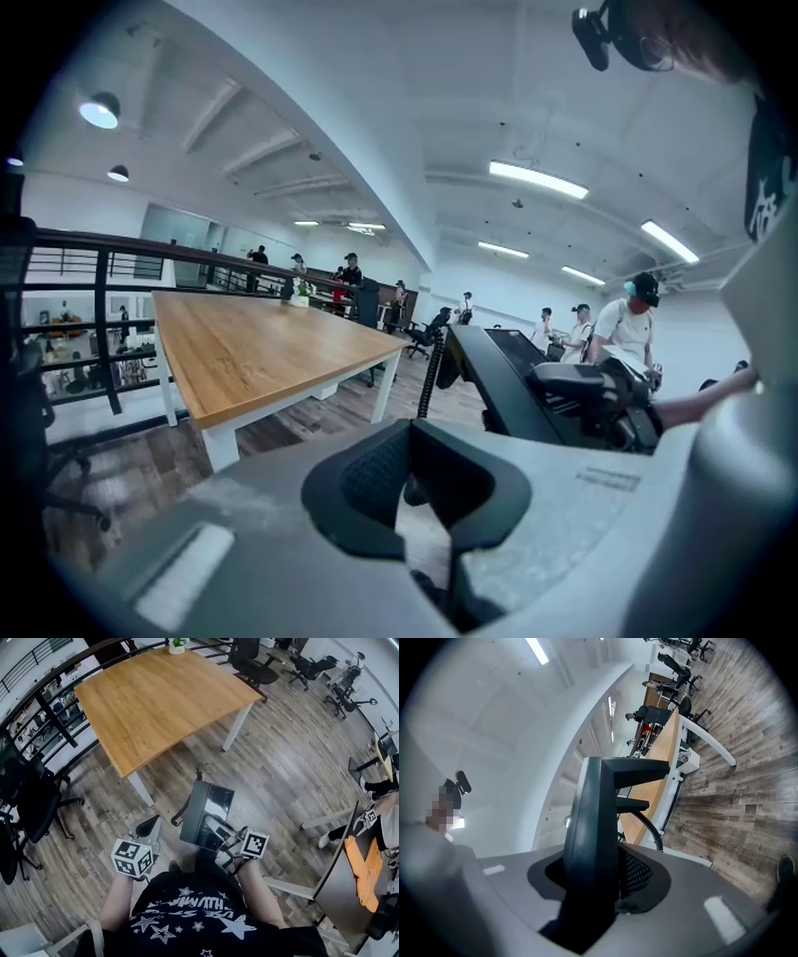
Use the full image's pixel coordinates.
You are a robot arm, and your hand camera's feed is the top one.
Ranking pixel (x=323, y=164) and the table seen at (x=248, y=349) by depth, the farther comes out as pixel (x=323, y=164).
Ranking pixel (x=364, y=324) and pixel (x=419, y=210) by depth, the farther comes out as pixel (x=419, y=210).
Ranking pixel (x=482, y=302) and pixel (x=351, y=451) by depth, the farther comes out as pixel (x=482, y=302).
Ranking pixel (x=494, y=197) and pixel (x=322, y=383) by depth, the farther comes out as pixel (x=494, y=197).
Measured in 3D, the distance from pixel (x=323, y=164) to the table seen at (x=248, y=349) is 15 feet.
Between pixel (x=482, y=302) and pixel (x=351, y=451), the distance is 18 feet.
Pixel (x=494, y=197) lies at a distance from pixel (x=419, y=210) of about 5 feet.
